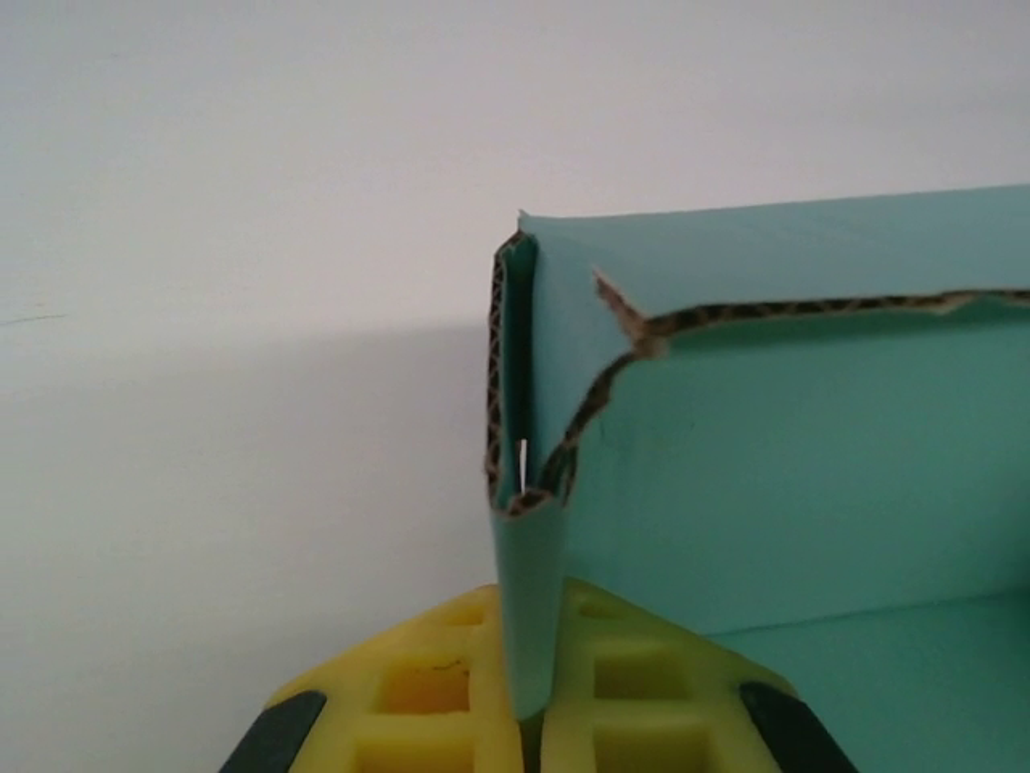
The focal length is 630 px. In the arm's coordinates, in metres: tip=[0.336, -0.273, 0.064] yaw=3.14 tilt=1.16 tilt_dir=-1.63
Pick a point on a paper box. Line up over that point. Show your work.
Paper box: pixel (760, 409)
Going straight down, the gripper lands at: (522, 620)
Offset right in the image ≈ 0.047 m
Offset up in the image ≈ 0.044 m
Image right, in the arm's axes = (cos(yaw), sin(yaw)) = (cos(3.14), sin(3.14)) = (-1.000, 0.002)
Image up, in the arm's axes = (-sin(yaw), cos(yaw)) = (-0.002, -1.000)
Move = offset right × image right + offset up × image up = 0.047 × (-1.000, 0.002) + 0.044 × (-0.002, -1.000) = (-0.047, -0.044) m
New position = tip + move = (0.336, -0.273) + (-0.047, -0.044) = (0.289, -0.317) m
Distance to move = √((-0.047)² + (-0.044)²) = 0.064 m
Lined up already (within 0.02 m)? 0.064 ≥ 0.02, so no
